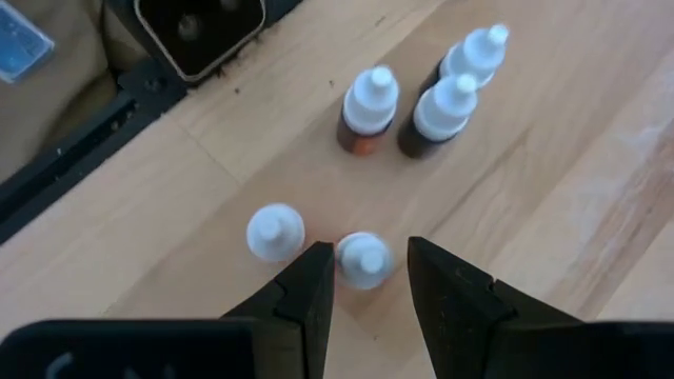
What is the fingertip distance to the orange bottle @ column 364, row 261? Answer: Around 6 mm.
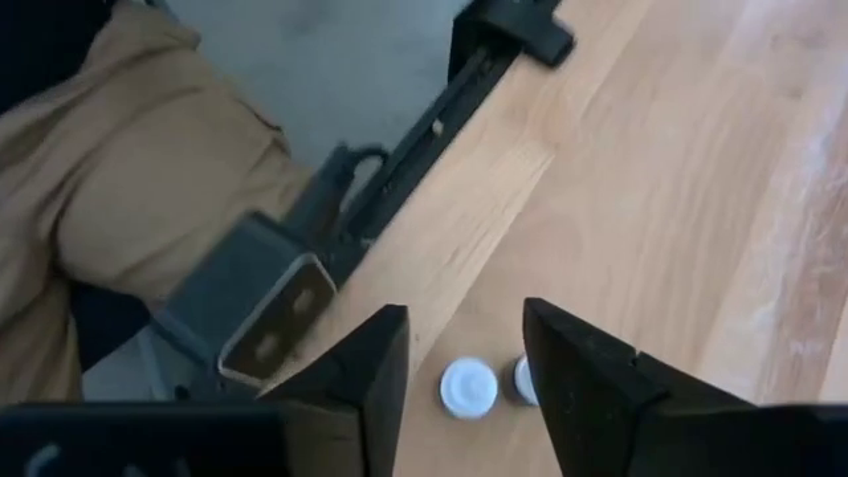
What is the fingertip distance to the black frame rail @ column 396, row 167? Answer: Around 111 mm.
